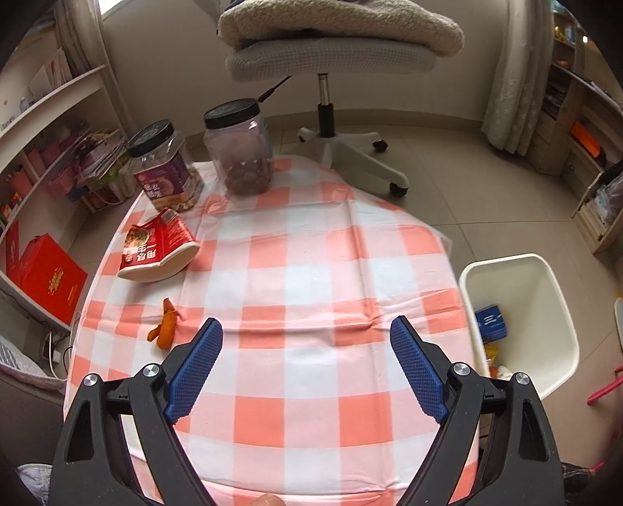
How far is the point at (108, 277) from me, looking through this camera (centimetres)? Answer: ~34.4 centimetres
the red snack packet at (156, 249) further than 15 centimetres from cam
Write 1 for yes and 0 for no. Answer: 1
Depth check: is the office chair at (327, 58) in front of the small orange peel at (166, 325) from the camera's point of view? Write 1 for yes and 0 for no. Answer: 0
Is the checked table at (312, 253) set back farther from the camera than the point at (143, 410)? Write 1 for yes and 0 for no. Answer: 1
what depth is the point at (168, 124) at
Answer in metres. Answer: ~0.308 metres
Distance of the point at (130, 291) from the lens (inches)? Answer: ~12.6 inches
